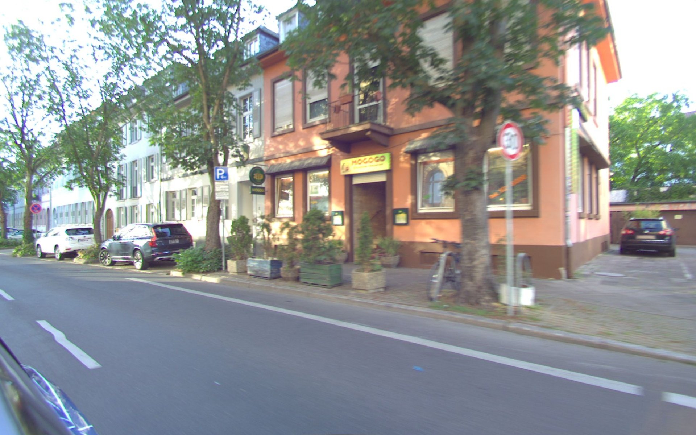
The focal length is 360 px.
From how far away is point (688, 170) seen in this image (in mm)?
30372

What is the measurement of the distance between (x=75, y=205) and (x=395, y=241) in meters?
37.7

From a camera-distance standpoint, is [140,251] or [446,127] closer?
[446,127]

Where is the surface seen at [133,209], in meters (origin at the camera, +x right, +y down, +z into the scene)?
(-15.12, -0.45, 26.15)

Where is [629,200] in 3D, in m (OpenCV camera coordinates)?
(20.73, -1.10, 26.14)

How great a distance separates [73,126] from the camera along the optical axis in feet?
53.5

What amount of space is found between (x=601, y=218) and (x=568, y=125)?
848cm

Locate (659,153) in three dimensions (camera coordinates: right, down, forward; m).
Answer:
(27.40, -5.26, 31.27)

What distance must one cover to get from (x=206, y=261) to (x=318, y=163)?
5041 mm

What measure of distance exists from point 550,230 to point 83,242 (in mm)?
21022

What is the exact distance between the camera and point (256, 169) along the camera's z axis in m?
15.3

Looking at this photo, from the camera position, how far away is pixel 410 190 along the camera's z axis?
36.3ft

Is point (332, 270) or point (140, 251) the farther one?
point (140, 251)

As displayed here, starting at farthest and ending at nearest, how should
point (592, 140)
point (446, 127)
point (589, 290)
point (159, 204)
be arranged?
point (159, 204) > point (592, 140) > point (589, 290) > point (446, 127)

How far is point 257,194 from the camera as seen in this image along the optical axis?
16121 mm

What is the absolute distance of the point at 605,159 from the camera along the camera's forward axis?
12760 millimetres

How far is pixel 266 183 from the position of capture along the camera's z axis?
1572 cm

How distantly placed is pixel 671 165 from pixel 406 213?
32.3m

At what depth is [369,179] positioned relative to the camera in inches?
479

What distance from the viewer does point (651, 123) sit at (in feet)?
104

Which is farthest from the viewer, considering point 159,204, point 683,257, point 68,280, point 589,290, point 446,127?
point 159,204

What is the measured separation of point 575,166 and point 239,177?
13.4 metres
